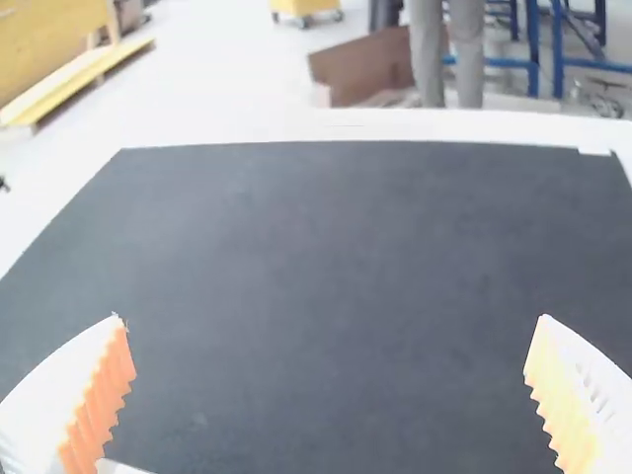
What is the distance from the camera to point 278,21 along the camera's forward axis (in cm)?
652.9

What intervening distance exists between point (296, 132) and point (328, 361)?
60.9 cm

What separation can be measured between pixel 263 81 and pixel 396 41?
1.449m

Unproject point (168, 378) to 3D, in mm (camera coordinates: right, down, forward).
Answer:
(-171, 144, 566)

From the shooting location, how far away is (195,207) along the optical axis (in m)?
0.862

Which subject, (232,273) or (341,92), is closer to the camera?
(232,273)

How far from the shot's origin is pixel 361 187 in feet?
2.781

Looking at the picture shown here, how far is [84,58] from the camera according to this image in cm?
619.0

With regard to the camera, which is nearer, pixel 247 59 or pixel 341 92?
pixel 341 92

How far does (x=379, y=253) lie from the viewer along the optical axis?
70.6 cm

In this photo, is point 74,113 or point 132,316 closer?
point 132,316

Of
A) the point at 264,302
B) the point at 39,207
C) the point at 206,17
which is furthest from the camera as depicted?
the point at 206,17

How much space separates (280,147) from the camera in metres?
1.000

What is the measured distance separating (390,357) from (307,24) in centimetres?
613.3

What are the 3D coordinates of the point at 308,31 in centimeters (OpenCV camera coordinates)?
(-17.2, -253.8, 589.4)

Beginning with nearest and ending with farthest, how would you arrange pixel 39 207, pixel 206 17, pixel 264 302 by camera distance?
1. pixel 264 302
2. pixel 39 207
3. pixel 206 17

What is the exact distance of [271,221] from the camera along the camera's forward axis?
2.620 feet

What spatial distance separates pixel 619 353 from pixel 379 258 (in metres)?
0.336

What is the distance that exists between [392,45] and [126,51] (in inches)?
156.85

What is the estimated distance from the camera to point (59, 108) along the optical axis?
5.171 meters

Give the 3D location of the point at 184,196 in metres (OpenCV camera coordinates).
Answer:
(-0.237, -0.090, 0.900)

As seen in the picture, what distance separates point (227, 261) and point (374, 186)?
26.5 cm

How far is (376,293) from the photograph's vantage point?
2.110ft
